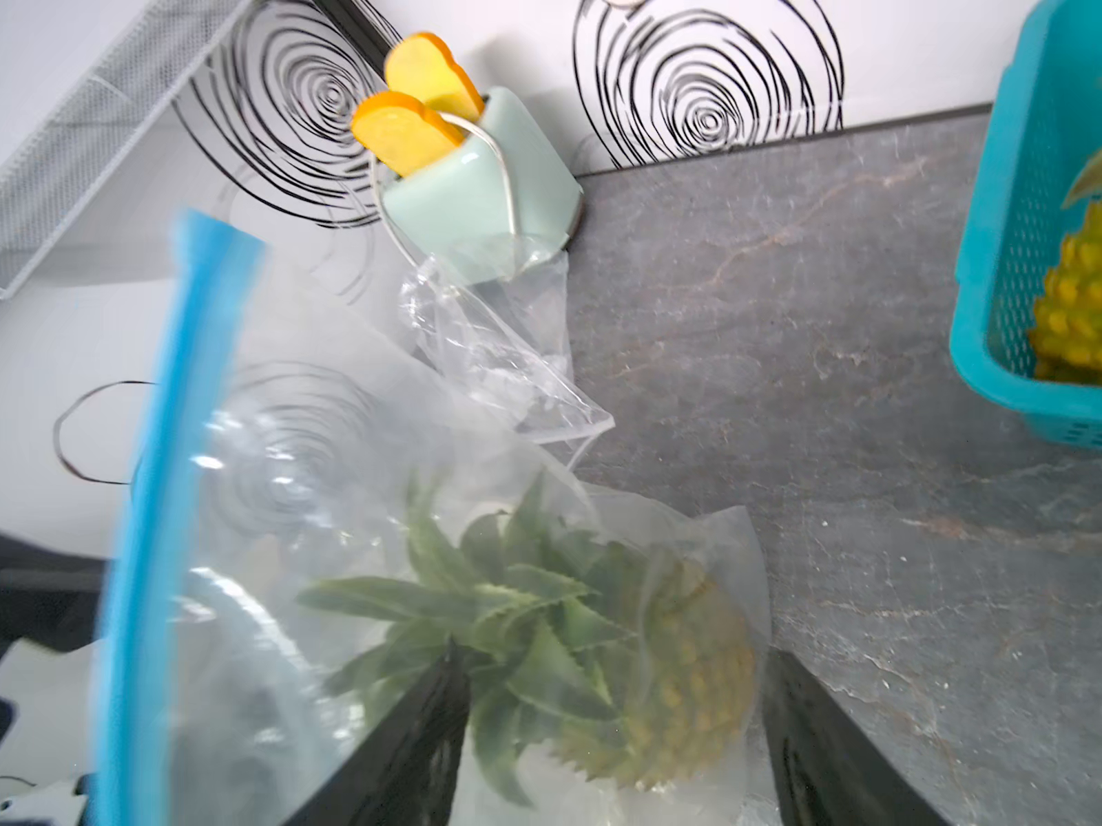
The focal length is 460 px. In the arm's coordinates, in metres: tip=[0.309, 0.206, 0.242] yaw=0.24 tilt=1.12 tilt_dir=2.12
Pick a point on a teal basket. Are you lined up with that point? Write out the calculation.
Teal basket: at (1058, 113)
Going straight down, the gripper lands at: (833, 708)
Error right in the image ≈ 0.205 m
Error up in the image ≈ 0.284 m
Image right, in the arm's axes = (cos(yaw), sin(yaw)) = (cos(0.24), sin(0.24)) = (0.971, 0.238)
Image up, in the arm's axes = (-sin(yaw), cos(yaw)) = (-0.238, 0.971)
Move = error right · image right + error up · image up = 0.205 · (0.971, 0.238) + 0.284 · (-0.238, 0.971) = (0.131, 0.325) m
Target = tip + move = (0.309, 0.206) + (0.131, 0.325) = (0.440, 0.531) m
Distance to move = √(0.131² + 0.325²) = 0.350 m
Lined up (within 0.02 m)? 0.350 ≥ 0.02, so no
